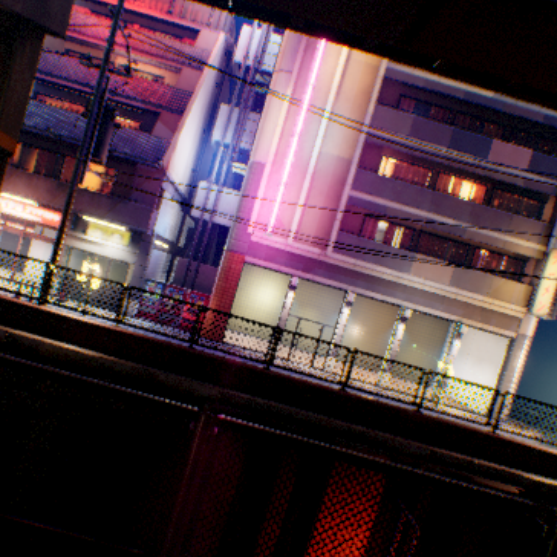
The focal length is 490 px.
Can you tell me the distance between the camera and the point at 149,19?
29.9 metres

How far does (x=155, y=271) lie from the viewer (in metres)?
27.4

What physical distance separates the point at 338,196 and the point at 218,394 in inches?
555

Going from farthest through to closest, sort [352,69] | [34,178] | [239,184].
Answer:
[239,184]
[352,69]
[34,178]

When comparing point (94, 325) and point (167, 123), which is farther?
point (167, 123)

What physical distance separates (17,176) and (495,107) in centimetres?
2297

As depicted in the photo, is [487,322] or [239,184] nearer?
[487,322]

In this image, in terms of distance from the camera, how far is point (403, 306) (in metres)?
24.9

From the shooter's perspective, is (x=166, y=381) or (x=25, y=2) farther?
(x=166, y=381)

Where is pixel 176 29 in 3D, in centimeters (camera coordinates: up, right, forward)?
(1493, -624, 3023)

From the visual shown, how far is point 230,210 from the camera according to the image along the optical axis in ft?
95.4

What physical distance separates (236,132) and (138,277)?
35.0 ft

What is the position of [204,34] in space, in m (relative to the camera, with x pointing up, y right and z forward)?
(14.10, -4.41, 29.18)

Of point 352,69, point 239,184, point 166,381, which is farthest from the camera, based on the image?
point 239,184

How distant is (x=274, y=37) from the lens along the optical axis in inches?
1155

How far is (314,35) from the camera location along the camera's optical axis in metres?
12.0

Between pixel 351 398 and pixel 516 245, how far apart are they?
1543 cm

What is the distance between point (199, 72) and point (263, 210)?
363 inches

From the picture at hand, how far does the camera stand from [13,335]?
506 inches

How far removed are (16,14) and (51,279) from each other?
6.76 m

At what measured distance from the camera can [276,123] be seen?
24.3 m

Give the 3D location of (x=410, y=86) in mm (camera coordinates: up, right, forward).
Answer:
(9634, 6593, 25939)

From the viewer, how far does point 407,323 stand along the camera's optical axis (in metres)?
32.4
